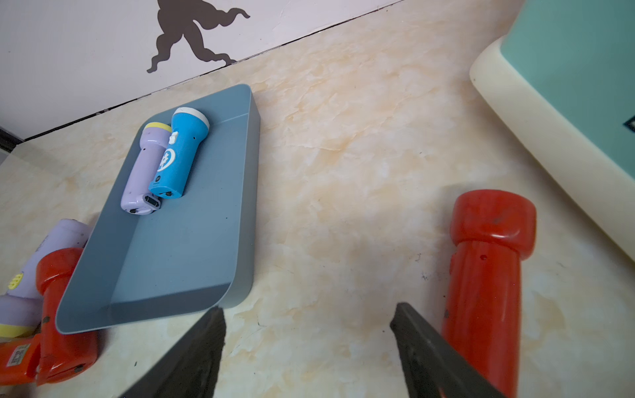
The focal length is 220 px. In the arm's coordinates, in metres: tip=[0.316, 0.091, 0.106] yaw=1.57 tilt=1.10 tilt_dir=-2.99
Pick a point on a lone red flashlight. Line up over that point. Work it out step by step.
Lone red flashlight: at (489, 269)
Where the gripper would land: (349, 338)
Offset right in the image ≈ 0.095 m
Offset up in the image ≈ 0.030 m
Image right, in the arm's axes = (cos(yaw), sin(yaw)) = (cos(1.57), sin(1.57)) = (0.001, 1.000)
Image up, in the arm's axes = (-sin(yaw), cos(yaw)) = (-1.000, 0.001)
Move = offset right × image right + offset up × image up = 0.095 × (0.001, 1.000) + 0.030 × (-1.000, 0.001) = (-0.030, 0.095) m
New position = tip + move = (0.316, 0.091) + (-0.030, 0.095) = (0.286, 0.186) m
Distance to move = √((-0.030)² + 0.095²) = 0.100 m
Lined up before moving (within 0.02 m)? 0.100 ≥ 0.02, so no
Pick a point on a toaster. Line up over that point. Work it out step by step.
Toaster: at (566, 68)
Where the gripper would land: (349, 338)
Offset right in the image ≈ 0.165 m
Offset up in the image ≈ 0.130 m
Image right, in the arm's axes = (cos(yaw), sin(yaw)) = (cos(1.57), sin(1.57)) = (0.001, 1.000)
Image up, in the arm's axes = (-sin(yaw), cos(yaw)) = (-1.000, 0.001)
Move = offset right × image right + offset up × image up = 0.165 × (0.001, 1.000) + 0.130 × (-1.000, 0.001) = (-0.130, 0.165) m
New position = tip + move = (0.316, 0.091) + (-0.130, 0.165) = (0.186, 0.256) m
Distance to move = √((-0.130)² + 0.165²) = 0.210 m
Lined up before moving (within 0.02 m)? 0.210 ≥ 0.02, so no
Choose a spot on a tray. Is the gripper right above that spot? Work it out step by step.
Tray: at (179, 254)
Where the gripper would land: (349, 338)
Offset right in the image ≈ -0.183 m
Offset up in the image ≈ 0.079 m
Image right, in the arm's axes = (cos(yaw), sin(yaw)) = (cos(1.57), sin(1.57)) = (0.001, 1.000)
Image up, in the arm's axes = (-sin(yaw), cos(yaw)) = (-1.000, 0.001)
Move = offset right × image right + offset up × image up = -0.183 × (0.001, 1.000) + 0.079 × (-1.000, 0.001) = (-0.079, -0.183) m
New position = tip + move = (0.316, 0.091) + (-0.079, -0.183) = (0.237, -0.092) m
Distance to move = √((-0.079)² + (-0.183)²) = 0.199 m
Lined up (within 0.02 m)? 0.199 ≥ 0.02, so no
